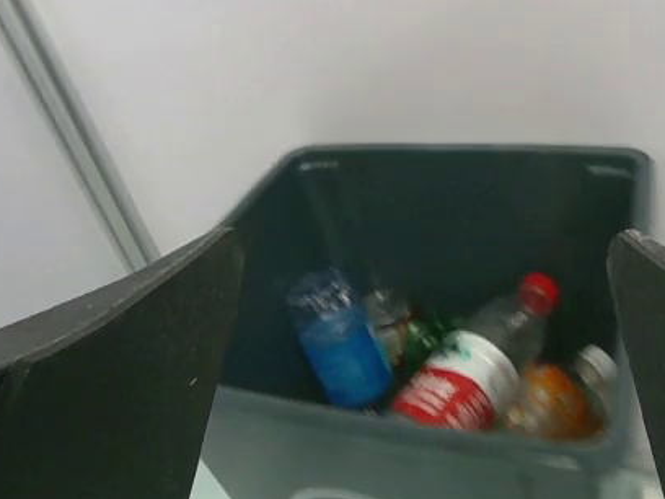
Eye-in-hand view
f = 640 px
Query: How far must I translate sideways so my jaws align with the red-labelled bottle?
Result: right by 2.7 cm
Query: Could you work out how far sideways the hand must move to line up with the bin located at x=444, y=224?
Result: right by 1.5 cm
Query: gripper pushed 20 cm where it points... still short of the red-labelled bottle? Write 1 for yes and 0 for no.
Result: 0
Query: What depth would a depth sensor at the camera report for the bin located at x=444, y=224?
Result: 56.1 cm
